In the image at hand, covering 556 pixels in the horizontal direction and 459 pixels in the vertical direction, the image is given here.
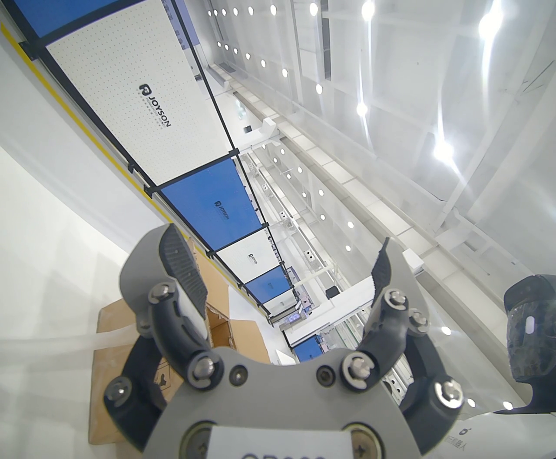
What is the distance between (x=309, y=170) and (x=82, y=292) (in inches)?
276.24

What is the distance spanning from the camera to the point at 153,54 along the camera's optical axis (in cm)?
164.2

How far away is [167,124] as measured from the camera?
6.651 feet

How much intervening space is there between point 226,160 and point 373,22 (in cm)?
358.4

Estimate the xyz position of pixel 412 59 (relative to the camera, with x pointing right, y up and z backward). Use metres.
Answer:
(2.075, 2.729, -3.126)

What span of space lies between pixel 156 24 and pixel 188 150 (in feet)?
3.44

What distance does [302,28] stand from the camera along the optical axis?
15.213ft

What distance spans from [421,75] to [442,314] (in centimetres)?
496.7

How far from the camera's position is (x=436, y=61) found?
283.1cm

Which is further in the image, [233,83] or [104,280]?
[233,83]

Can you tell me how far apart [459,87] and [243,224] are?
3752 mm

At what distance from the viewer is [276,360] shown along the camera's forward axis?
3.87 metres

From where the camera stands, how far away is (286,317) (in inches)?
217.09

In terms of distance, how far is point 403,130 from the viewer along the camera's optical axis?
4025mm

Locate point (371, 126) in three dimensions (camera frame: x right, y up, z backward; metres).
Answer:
(2.025, 2.361, -4.703)

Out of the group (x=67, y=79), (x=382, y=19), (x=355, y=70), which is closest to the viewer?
(x=67, y=79)

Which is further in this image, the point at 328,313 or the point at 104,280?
the point at 328,313

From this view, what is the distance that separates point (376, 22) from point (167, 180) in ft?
13.76

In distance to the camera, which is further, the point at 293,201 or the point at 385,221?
the point at 293,201

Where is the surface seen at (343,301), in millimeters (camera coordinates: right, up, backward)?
(1555, -1845, -5267)

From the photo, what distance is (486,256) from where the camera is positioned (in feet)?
12.02

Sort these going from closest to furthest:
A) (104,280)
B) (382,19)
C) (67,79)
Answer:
(104,280) → (67,79) → (382,19)

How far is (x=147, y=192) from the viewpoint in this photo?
2275mm
